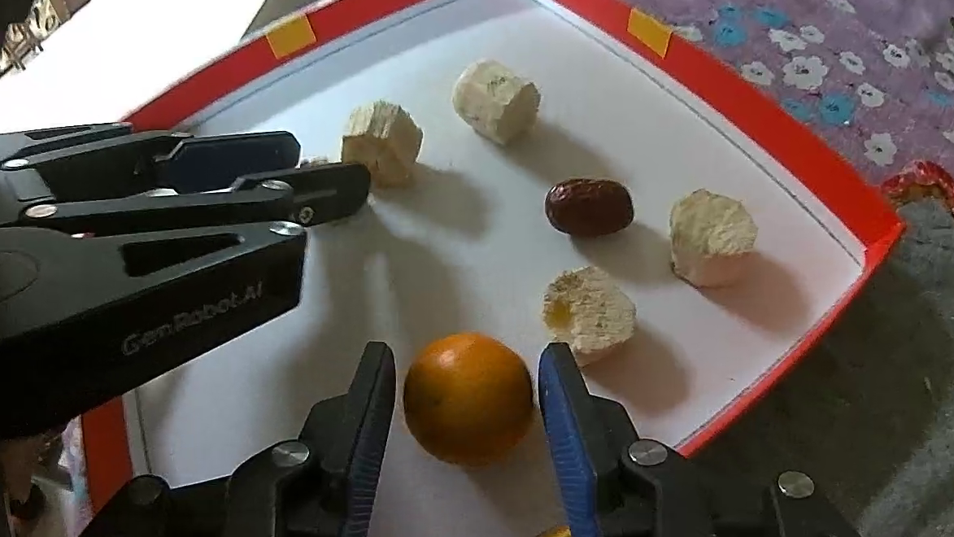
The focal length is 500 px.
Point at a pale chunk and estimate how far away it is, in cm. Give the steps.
Pixel: (383, 140)
Opposite edges: (343, 133), (418, 153)
Apparent size = √((418 − 343)² + (153 − 133)²) = 78 px
True size ≈ 2.8 cm
Distance from the camera = focal length × true size / apparent size = 500 × 2.8 / 78 = 17.9 cm
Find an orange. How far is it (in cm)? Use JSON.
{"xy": [469, 400], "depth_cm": 10.8}
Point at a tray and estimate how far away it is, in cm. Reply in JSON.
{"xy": [451, 254], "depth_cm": 16.8}
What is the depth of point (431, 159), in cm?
19.5
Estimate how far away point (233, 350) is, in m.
0.159
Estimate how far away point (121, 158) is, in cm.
12.8
